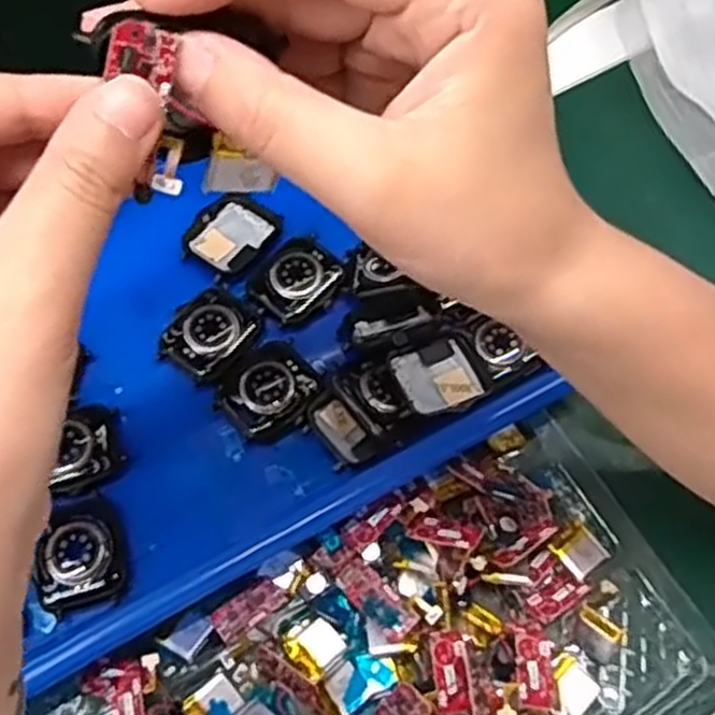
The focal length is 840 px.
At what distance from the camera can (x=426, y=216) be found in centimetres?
19.2

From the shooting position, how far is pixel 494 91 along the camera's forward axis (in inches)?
7.46

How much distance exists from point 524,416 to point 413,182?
8.59 inches

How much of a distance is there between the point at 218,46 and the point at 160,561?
0.23m

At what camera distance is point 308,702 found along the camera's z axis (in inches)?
13.13

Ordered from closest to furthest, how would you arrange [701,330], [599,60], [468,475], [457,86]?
[457,86] < [701,330] < [468,475] < [599,60]

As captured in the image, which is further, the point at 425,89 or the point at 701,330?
the point at 701,330

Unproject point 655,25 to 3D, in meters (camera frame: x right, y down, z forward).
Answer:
(0.154, -0.173, 0.442)

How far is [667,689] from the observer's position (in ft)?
1.13

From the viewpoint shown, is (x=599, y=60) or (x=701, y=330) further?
(x=599, y=60)

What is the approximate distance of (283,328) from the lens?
0.39 m

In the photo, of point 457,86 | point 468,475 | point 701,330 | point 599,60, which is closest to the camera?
point 457,86

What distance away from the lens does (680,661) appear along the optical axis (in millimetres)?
348

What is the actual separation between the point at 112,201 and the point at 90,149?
0.01 m

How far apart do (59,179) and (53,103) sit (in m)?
0.02

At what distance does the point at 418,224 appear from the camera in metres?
0.19

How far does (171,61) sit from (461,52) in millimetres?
64

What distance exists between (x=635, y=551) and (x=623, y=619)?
0.03m

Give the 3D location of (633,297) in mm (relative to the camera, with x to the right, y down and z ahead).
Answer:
(74, -16, 230)

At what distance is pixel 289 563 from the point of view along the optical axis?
0.35 metres

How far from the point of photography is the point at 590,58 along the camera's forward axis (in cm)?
50.7

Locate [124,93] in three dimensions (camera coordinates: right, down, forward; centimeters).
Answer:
(-4.9, -5.6, 17.5)

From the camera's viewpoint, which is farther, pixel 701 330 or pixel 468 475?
pixel 468 475
